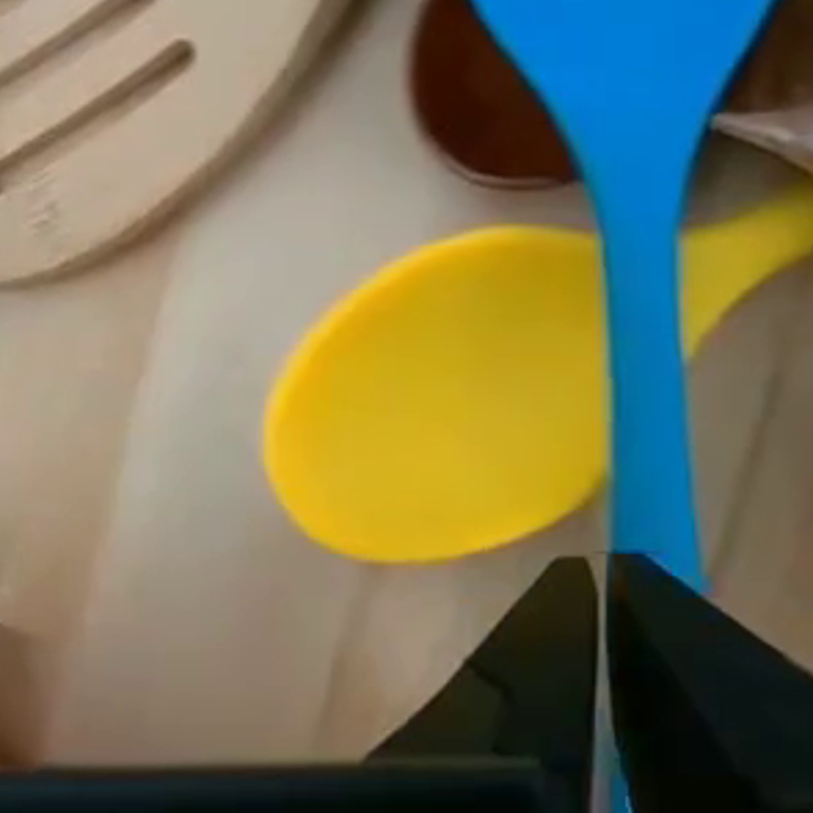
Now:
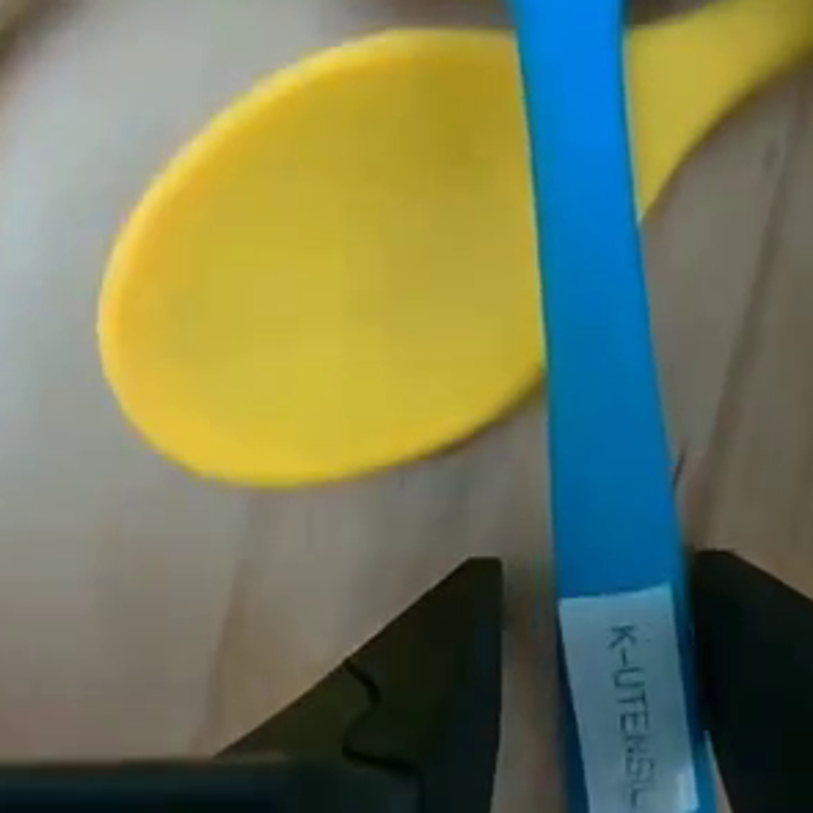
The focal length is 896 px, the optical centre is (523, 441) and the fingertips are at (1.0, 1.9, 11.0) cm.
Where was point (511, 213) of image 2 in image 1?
[583, 363]
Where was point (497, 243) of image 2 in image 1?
[570, 388]
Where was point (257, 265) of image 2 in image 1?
[388, 394]
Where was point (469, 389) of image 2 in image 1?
[540, 496]
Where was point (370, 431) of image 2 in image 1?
[463, 524]
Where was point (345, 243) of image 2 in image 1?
[456, 382]
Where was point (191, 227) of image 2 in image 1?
[344, 358]
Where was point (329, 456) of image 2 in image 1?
[430, 541]
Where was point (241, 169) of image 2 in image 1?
[382, 324]
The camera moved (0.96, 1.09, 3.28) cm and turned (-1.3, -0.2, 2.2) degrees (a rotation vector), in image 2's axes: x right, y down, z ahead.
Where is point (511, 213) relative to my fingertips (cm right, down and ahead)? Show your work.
Same point in image 1: (583, 363)
Lens distortion: small
With the camera's turn undone = (583, 363) rotated by (1.3, 0.2, -2.2) degrees = (583, 340)
Parallax in y = 340 − 213 = 127 px
Pixels from centre = 340 − 441 = -101 px
Depth = (focal length × move down − pixels from centre × move ahead) ÷ parallax = (896 × 1.09 − (-101) × 3.28) ÷ 127 = (976.64 − (-331.28)) ÷ 127 = 1307.92 ÷ 127 = 10.3 cm
Right of the camera = (x − centre x) × depth ÷ focal length = (511 − 523) × 10.3 ÷ 896 = -0.1 cm
Down from the camera = (y − centre y) × depth ÷ focal length = (213 − 441) × 10.3 ÷ 896 = -2.6 cm
Offset = (right, down, depth) − fingertips = (-0.1, -2.6, 10.3) − (1.0, 1.9, 11.0) = (-1.1, -4.5, -0.7) cm
Between the fingers? no
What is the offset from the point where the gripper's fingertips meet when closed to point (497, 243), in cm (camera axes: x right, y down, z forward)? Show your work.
Same point in image 1: (570, 388)
Lens distortion: small
With the camera's turn undone = (570, 388) rotated by (1.3, 0.2, -2.2) degrees = (571, 366)
Parallax in y = 366 − 243 = 123 px
Pixels from centre = 366 − 441 = -75 px
Depth = (focal length × move down − pixels from centre × move ahead) ÷ parallax = (896 × 1.09 − (-75) × 3.28) ÷ 123 = (976.64 − (-246)) ÷ 123 = 1222.64 ÷ 123 = 9.9 cm
Right of the camera = (x − centre x) × depth ÷ focal length = (497 − 523) × 9.9 ÷ 896 = -0.3 cm
Down from the camera = (y − centre y) × depth ÷ focal length = (243 − 441) × 9.9 ÷ 896 = -2.2 cm
Offset = (right, down, depth) − fingertips = (-0.3, -2.2, 9.9) − (1.0, 1.9, 11.0) = (-1.3, -4.1, -1.1) cm
Between the fingers? no
